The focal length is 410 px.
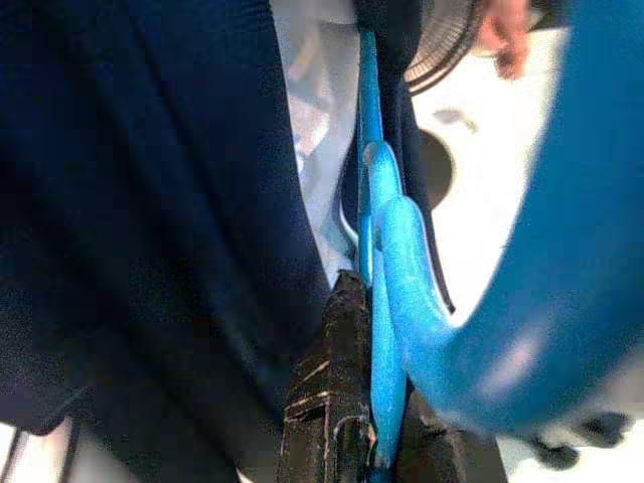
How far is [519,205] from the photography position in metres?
0.05

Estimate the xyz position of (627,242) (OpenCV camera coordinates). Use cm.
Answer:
(3.1, 0.0, 4.1)

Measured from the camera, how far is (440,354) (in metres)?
0.05

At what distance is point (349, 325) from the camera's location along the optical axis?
0.245ft

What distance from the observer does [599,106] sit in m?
0.04

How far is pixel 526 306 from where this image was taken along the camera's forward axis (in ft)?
0.15

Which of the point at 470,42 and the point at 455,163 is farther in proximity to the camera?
the point at 455,163

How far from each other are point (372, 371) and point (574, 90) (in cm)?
4.7

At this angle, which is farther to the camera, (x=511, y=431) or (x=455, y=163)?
(x=455, y=163)

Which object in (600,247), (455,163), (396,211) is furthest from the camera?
(455,163)

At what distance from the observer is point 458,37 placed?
0.59 m

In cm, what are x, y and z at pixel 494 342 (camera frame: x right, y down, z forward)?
(2.0, 1.2, 4.6)

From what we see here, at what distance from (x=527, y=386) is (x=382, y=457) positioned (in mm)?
26

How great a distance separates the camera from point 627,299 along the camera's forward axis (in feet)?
0.14

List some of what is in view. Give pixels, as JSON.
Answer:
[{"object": "blue plastic hanger", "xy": [387, 303]}]

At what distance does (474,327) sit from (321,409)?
28 mm

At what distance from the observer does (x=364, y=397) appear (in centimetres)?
6.4
